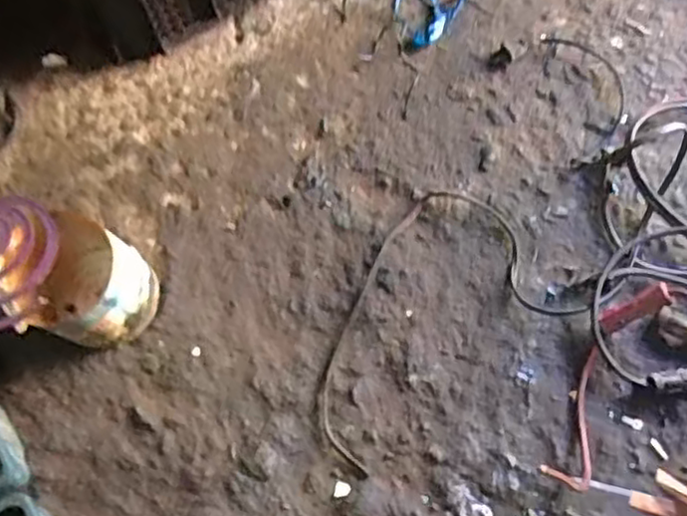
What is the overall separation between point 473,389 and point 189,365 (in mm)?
274

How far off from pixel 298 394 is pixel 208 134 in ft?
0.98

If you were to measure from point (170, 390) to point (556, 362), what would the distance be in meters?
0.37

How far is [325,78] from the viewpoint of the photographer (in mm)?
799

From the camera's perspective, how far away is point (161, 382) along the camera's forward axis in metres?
0.69

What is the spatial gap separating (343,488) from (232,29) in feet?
1.71

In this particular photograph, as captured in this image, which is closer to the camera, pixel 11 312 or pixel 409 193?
pixel 11 312

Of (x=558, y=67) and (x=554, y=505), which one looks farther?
(x=558, y=67)

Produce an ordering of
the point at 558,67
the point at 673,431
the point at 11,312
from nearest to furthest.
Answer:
the point at 11,312, the point at 673,431, the point at 558,67

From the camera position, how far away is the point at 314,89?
797 millimetres

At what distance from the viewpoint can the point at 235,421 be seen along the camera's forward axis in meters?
0.68

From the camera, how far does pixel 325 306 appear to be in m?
0.72

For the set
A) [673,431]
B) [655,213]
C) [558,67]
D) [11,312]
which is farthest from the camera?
[558,67]

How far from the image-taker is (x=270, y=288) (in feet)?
2.39

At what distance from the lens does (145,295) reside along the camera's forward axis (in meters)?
0.68

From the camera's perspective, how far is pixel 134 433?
67.6cm

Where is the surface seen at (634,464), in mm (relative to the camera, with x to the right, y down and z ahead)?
(271, 193, 628)

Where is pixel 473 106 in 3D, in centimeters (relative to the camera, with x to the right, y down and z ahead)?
(14.5, -16.9, 77.2)

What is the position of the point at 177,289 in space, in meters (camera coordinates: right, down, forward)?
(-0.163, 0.031, 0.726)

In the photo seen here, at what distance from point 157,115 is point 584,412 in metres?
0.54

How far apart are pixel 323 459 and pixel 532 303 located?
254 millimetres

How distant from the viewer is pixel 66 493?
2.183ft

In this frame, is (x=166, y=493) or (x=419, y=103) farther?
(x=419, y=103)
